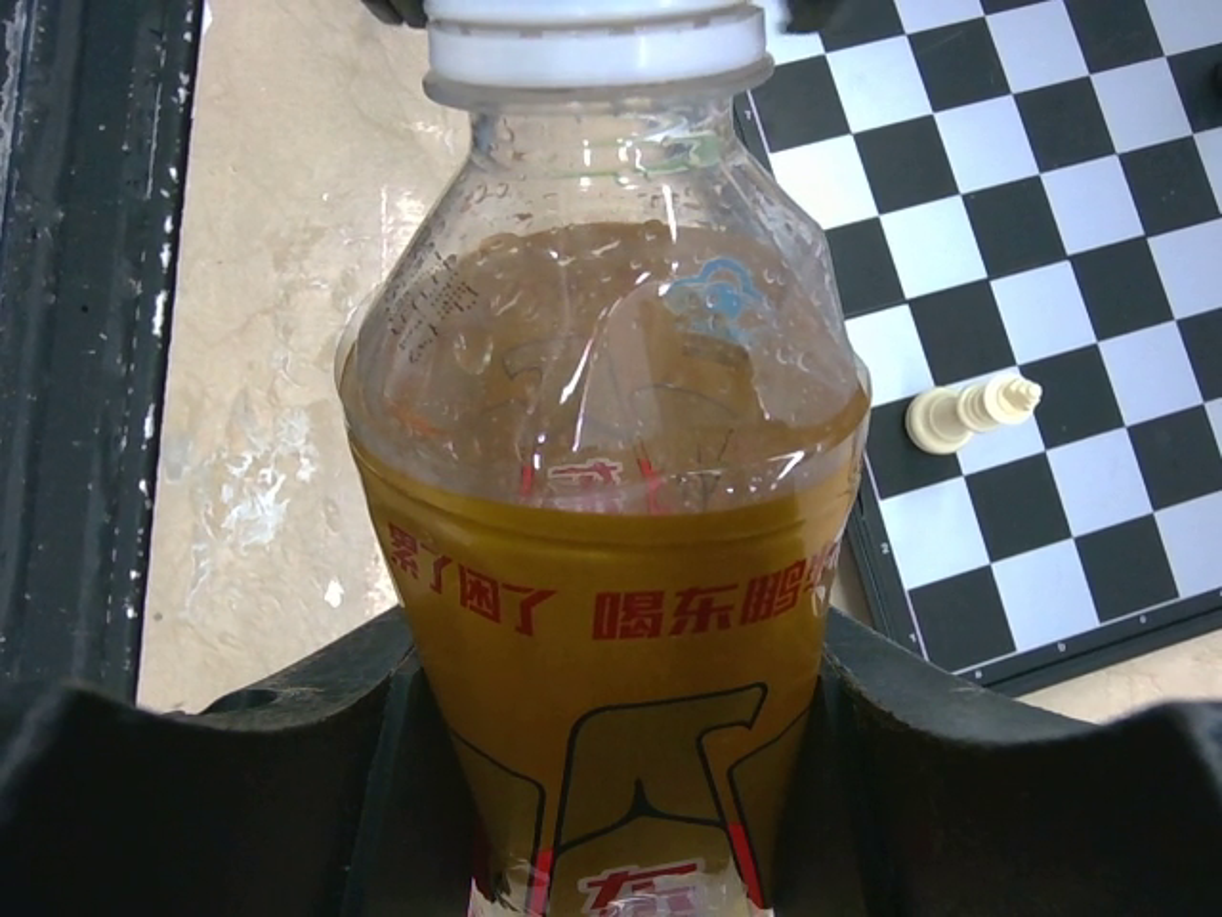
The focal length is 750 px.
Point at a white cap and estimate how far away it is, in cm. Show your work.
Location: (485, 42)
Edge pixels: (430, 44), (764, 44)
Size in pixels = 764 − 430 = 334 px
True size ≈ 2.9 cm
Distance from the camera = focal length × true size / size in pixels = 750 × 2.9 / 334 = 6.5 cm
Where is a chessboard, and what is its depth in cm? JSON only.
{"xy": [1003, 163], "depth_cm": 30.2}
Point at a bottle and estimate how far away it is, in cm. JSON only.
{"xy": [604, 386], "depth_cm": 6.5}
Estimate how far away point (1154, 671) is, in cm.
30.8
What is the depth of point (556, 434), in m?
0.065
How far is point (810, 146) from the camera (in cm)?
29.7
